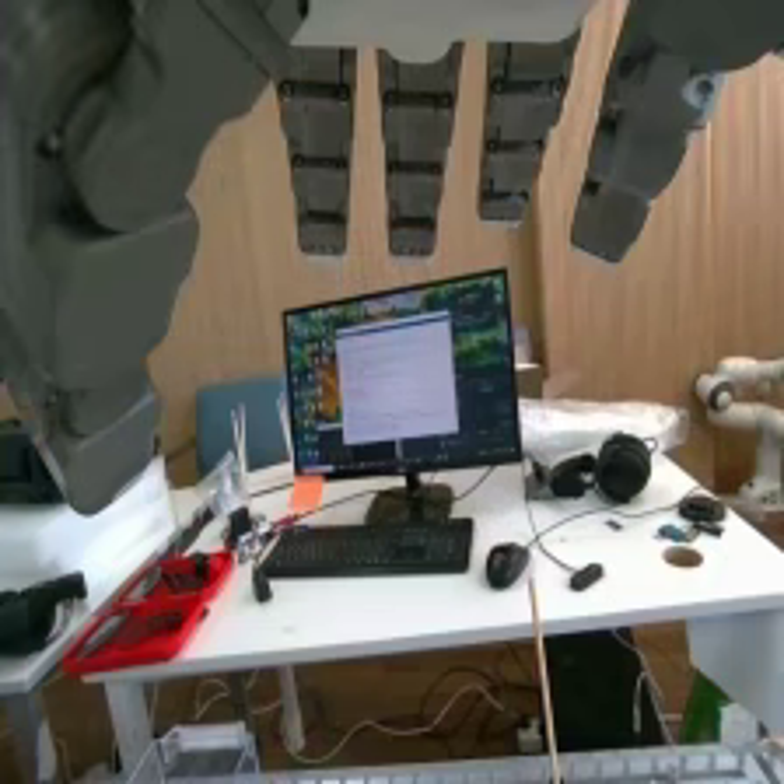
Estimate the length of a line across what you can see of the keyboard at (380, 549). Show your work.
Real size ≈ 43.1 cm
Edges: (270, 555), (469, 545)
Size in the image = √((469 − 270)² + (555 − 545)²) = 199 px
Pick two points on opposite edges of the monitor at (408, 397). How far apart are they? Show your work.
Real size ≈ 52.8 cm
Edges: (292, 408), (512, 388)
Size in the image = √((512 − 292)² + (408 − 388)²) = 221 px
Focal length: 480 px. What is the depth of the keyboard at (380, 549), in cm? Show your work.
Distance from the camera = focal length × real size / size in the image = 480 × 43.1 / 199 = 104.0 cm
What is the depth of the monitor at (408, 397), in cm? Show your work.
Distance from the camera = focal length × real size / size in the image = 480 × 52.8 / 221 = 114.7 cm
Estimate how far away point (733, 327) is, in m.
2.52
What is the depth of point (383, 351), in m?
1.13
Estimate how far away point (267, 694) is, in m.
1.95
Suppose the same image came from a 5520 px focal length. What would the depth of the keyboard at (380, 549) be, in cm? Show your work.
Distance from the camera = focal length × real size / size in the image = 5520 × 43.1 / 199 = 1195.5 cm
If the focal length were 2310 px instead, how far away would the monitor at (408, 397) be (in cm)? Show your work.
Distance from the camera = focal length × real size / size in the image = 2310 × 52.8 / 221 = 551.9 cm
